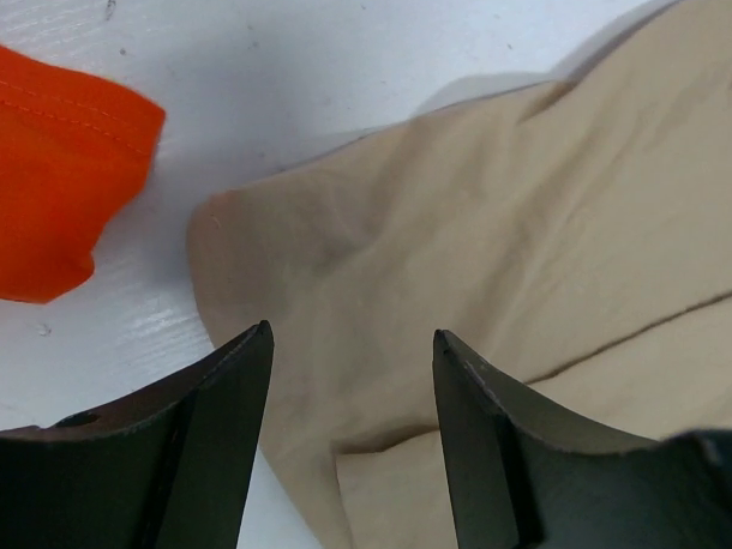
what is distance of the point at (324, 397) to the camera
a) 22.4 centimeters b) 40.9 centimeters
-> a)
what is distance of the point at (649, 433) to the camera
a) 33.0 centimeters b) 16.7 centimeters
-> a)
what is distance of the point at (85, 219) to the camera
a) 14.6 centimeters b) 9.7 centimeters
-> a)
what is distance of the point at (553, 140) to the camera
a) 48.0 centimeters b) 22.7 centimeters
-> b)
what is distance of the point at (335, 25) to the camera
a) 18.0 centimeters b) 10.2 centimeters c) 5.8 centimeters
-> a)
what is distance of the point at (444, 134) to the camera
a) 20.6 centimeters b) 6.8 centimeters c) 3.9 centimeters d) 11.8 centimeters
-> a)
